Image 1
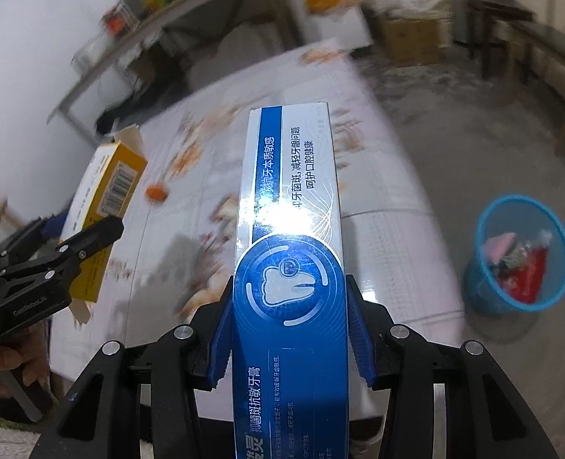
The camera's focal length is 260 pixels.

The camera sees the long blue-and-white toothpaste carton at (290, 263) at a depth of 0.102 metres.
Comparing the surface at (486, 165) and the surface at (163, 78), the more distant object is the surface at (163, 78).
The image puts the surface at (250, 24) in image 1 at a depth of 1.025 metres.
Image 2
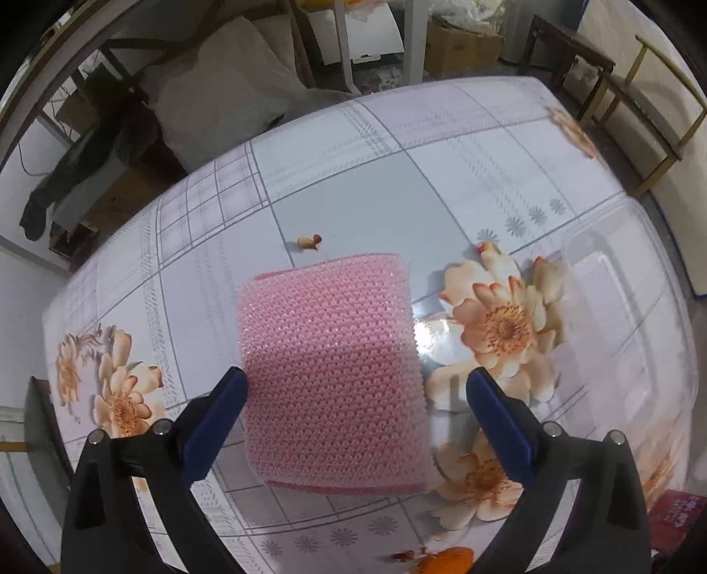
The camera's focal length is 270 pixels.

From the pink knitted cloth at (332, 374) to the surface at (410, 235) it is 0.086 metres.
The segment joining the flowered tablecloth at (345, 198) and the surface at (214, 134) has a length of 0.789 metres.
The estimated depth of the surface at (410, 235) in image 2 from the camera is 0.145 metres.
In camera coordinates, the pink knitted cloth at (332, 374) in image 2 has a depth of 0.104 metres.
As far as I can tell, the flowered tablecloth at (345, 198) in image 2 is 0.155 metres from the camera.
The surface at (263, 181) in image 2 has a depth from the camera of 0.165 metres.
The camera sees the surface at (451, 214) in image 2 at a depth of 0.146 metres.
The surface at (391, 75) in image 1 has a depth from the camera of 1.043 metres.
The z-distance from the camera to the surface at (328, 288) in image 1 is 0.096 metres.
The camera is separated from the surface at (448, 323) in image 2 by 0.131 metres.
